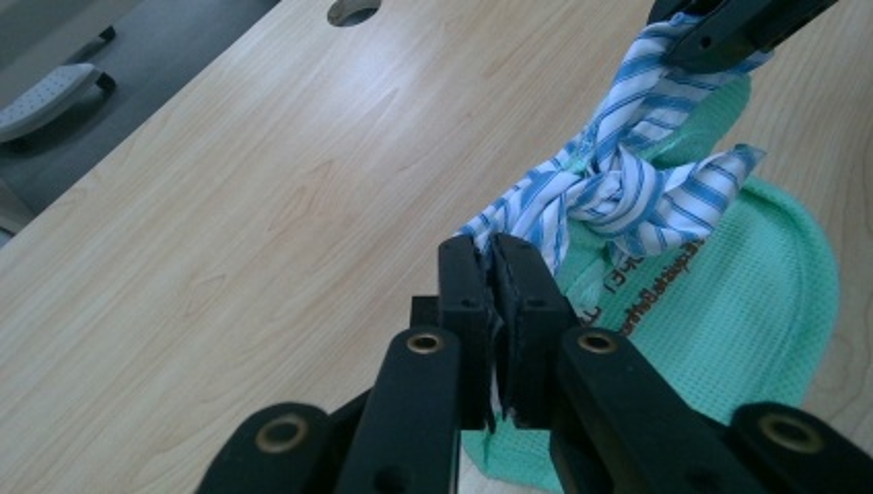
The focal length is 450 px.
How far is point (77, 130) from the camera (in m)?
1.363
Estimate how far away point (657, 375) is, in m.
0.062
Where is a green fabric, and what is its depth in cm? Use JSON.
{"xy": [723, 305], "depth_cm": 19.8}
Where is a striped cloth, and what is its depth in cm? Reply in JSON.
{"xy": [649, 208], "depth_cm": 12.6}
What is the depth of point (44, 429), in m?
0.246
